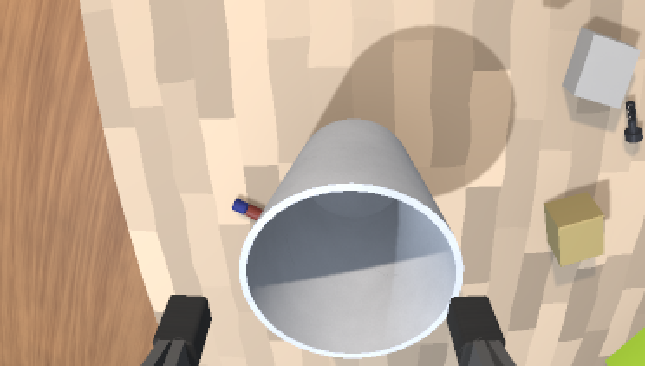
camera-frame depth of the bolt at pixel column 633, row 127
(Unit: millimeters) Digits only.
254
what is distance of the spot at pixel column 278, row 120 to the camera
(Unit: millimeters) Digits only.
277
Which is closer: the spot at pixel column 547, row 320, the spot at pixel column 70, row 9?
spot at pixel column 70, row 9
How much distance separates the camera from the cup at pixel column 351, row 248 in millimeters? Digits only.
276
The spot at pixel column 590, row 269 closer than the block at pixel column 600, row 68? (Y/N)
N
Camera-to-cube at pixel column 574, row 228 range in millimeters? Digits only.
263
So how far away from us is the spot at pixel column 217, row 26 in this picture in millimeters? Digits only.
254
